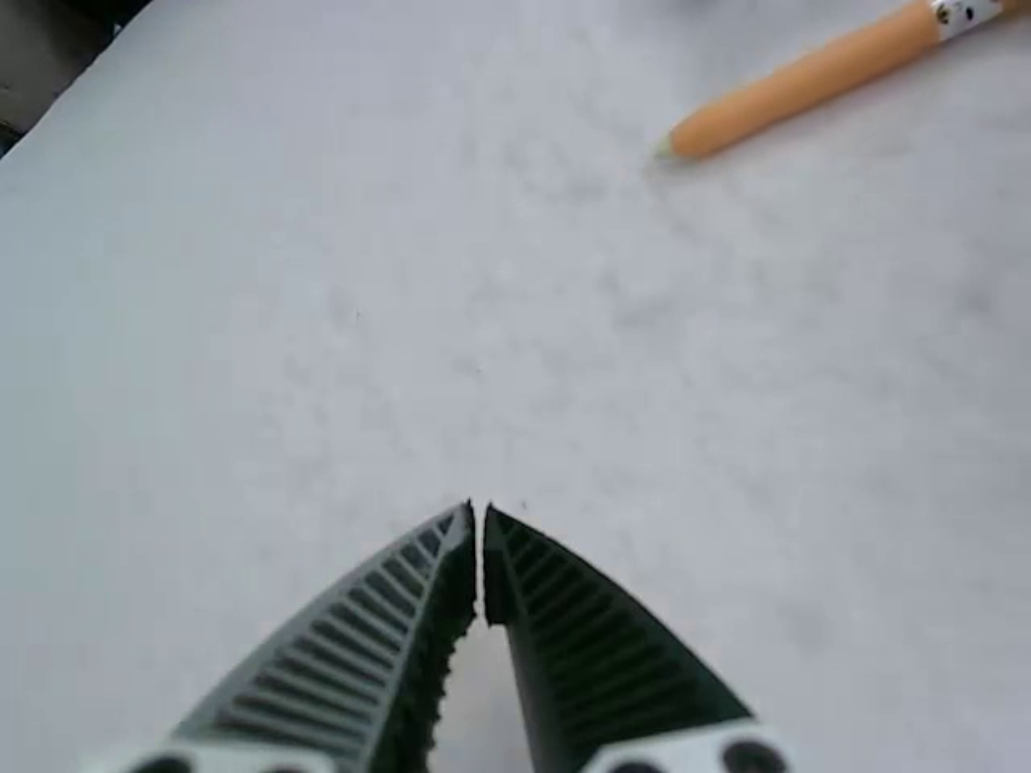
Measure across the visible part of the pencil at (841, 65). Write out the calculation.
Physical span ≈ 1.2 cm
Edge pixels: (830, 42), (852, 89)
Span in pixels = √((852 − 830)² + (89 − 42)²) = 52 px
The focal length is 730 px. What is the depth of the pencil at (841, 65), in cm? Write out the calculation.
Depth = focal length × physical span / span in pixels = 730 × 1.2 / 52 = 16.8 cm
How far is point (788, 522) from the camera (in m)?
0.145
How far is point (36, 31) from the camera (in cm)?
87.6
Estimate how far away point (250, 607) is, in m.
0.214
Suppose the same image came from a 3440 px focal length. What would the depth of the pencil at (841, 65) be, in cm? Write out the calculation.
Depth = focal length × physical span / span in pixels = 3440 × 1.2 / 52 = 79.4 cm
